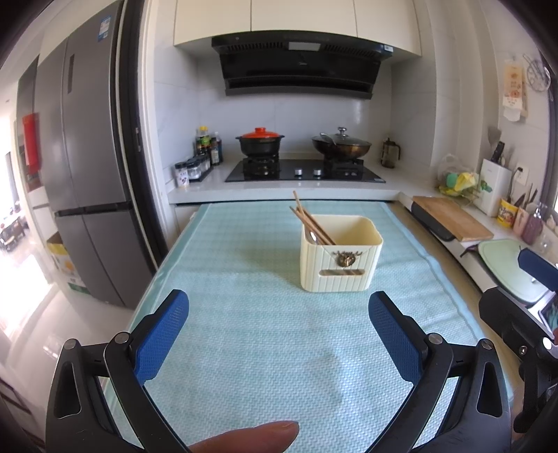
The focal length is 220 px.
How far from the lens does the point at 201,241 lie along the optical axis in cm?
62.3

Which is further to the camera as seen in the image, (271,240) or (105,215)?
(105,215)

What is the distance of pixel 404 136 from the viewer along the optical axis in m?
1.04

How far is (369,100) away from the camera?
1.11 m

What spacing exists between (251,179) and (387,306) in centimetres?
89.1

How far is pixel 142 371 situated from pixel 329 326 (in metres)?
0.36

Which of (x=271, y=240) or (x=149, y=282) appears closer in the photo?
(x=271, y=240)

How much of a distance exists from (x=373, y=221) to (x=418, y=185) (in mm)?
457

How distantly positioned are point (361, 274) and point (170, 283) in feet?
1.42

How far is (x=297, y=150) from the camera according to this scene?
4.276ft

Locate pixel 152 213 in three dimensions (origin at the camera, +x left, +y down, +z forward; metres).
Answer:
(0.531, -0.073, 0.808)

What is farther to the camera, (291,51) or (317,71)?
(317,71)

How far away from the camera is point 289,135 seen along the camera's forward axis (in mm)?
1253

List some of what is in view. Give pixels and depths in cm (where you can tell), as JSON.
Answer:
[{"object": "pale teal mat", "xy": [244, 331], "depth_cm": 36.3}, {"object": "metal spoon", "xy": [314, 238]}]

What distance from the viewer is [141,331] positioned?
6.9cm

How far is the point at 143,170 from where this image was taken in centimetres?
70.8

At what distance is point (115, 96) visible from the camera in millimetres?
547

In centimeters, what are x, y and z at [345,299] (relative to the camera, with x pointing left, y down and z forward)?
(-14.4, 14.5, 42.6)
